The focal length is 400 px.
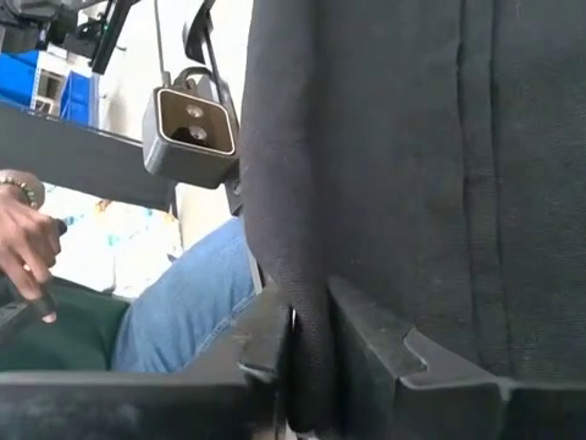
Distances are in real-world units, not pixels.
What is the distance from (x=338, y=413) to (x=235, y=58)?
0.238m

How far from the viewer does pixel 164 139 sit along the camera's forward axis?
19.7cm

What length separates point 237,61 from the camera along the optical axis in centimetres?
25.8

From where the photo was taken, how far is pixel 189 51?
0.318m

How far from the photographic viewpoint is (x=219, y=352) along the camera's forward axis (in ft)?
0.203

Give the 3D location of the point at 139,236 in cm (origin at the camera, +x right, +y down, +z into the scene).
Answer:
(-77.2, 8.3, 193.8)

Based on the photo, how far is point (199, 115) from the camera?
8.78 inches

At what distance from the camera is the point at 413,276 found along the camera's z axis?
138mm

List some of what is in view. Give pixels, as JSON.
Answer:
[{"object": "person", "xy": [27, 257]}]

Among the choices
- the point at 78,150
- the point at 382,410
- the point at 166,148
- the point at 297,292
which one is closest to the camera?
the point at 382,410

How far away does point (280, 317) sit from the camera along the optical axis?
0.077 meters

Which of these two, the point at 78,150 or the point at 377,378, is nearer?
the point at 377,378

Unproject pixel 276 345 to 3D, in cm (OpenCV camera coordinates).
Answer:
(-0.3, 2.1, 6.6)

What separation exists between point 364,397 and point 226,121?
7.57 inches

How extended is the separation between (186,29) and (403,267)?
10.99 inches

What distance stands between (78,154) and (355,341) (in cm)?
204.1

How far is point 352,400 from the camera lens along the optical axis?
0.266 feet

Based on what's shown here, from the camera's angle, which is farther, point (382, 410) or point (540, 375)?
point (540, 375)
